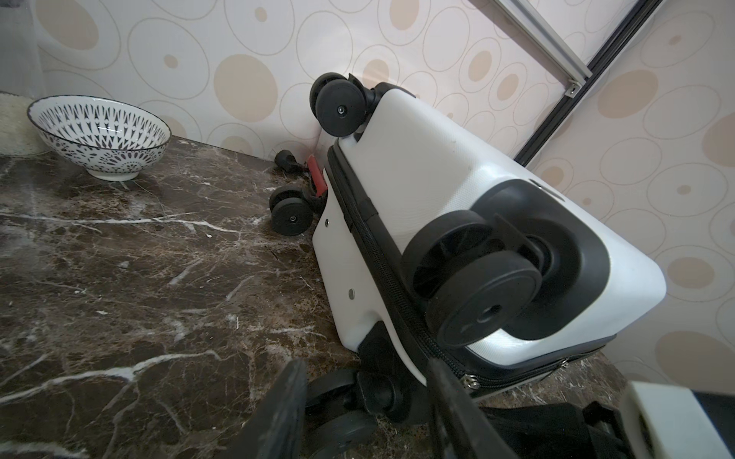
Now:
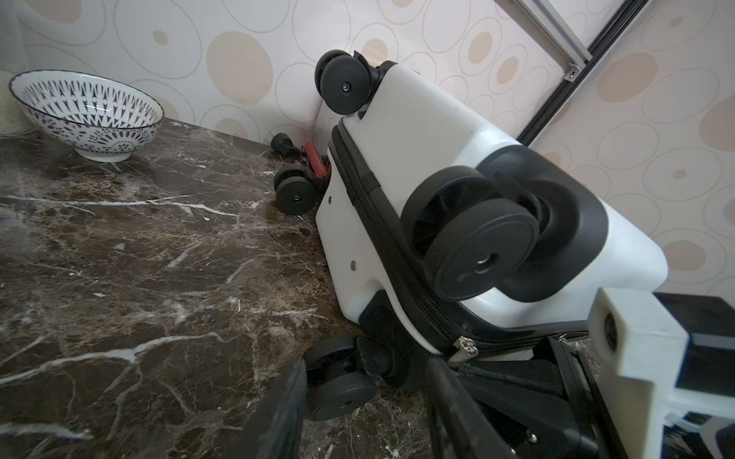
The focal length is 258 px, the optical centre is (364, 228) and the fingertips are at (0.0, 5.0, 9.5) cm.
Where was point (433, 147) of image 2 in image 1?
[431, 178]
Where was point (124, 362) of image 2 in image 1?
[123, 380]
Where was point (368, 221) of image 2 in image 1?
[366, 251]
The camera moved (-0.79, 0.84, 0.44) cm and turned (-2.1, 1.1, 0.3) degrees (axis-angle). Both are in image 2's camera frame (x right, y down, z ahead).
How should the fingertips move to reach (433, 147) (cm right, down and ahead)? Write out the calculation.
Match in image 1: (431, 178)
Lens distortion: small, but non-square pixels can throw off triangulation
Estimated depth: about 19.5 cm
Right of the camera: about 5.2 cm
Down from the camera: about -5.7 cm
From the fingertips = (right, down, depth) - fingertips = (5.2, -5.7, 19.5) - (0.0, 5.0, 9.5) = (5.2, -10.7, 10.0) cm
Between the fingers? no
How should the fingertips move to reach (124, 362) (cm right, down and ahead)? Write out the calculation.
Match in image 1: (123, 380)
Lens distortion: small
Without the rotation = (123, 380) rotated by (2.1, -1.1, -0.3) degrees = (120, 371)
Disparity in y = 371 - 362 = 9 px, too small to triangulate
Estimated depth: about 18.3 cm
Right of the camera: about -17.1 cm
Down from the camera: about 8.9 cm
From the fingertips = (right, down, depth) - fingertips = (-17.1, 8.9, 18.3) - (0.0, 5.0, 9.5) = (-17.1, 3.9, 8.8) cm
Between the fingers? no
